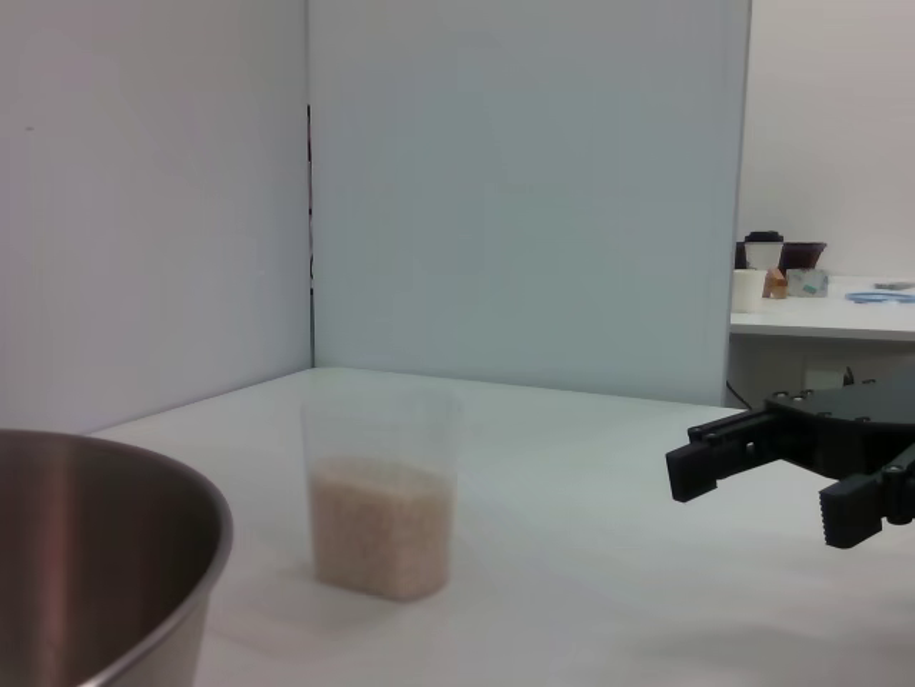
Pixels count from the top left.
[request] I'm about to grab the pale beige rice near x=383, y=523. How wide is it? Use a full sentence.
[reply] The width across the pale beige rice near x=383, y=523 works out to 0.059 m.
[request] What depth does the camera see the pale beige rice near x=383, y=523 at? Use a full sentence.
[reply] The depth of the pale beige rice near x=383, y=523 is 0.356 m.
